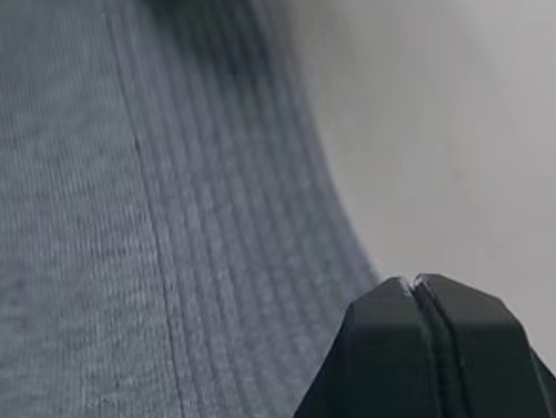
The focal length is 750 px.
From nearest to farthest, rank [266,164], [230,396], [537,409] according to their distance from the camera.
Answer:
[537,409], [230,396], [266,164]

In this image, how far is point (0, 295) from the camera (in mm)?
133

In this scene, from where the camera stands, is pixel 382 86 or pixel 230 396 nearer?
pixel 230 396

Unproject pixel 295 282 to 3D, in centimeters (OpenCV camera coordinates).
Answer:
(0.3, 1.3, 12.8)

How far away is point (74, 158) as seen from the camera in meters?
0.153

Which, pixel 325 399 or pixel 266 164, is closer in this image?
pixel 325 399

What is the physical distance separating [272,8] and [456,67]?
0.047 m

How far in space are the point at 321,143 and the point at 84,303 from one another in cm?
5.7

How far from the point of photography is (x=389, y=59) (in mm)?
173

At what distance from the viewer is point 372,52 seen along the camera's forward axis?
175mm

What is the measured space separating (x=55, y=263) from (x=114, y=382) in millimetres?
29

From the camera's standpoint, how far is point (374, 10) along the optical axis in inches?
7.21

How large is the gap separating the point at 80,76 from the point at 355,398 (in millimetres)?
123

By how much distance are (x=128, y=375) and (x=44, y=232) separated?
0.037 metres

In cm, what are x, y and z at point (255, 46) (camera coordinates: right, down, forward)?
(-0.5, -3.6, 16.9)

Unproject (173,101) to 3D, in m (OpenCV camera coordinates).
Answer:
(-0.022, -0.022, 0.160)

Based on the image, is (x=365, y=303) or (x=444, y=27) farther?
(x=444, y=27)

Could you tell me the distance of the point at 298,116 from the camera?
0.517ft

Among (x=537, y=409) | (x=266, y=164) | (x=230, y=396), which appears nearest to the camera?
(x=537, y=409)

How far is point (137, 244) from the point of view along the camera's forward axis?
0.136 m

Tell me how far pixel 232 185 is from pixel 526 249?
2.30 inches

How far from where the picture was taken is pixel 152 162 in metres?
0.150

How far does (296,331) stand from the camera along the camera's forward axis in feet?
0.393
